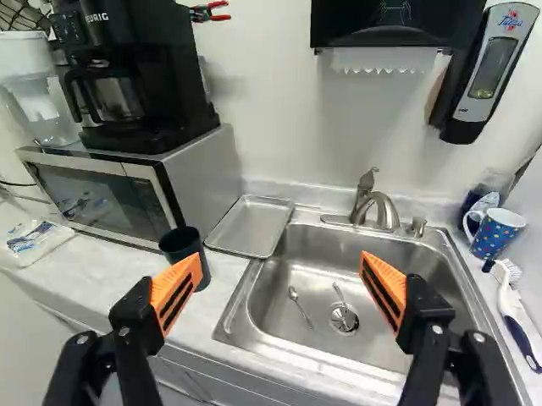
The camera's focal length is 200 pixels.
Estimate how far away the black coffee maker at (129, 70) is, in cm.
46.1
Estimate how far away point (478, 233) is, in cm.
59.8
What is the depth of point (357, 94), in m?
0.618
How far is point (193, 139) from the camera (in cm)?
56.3
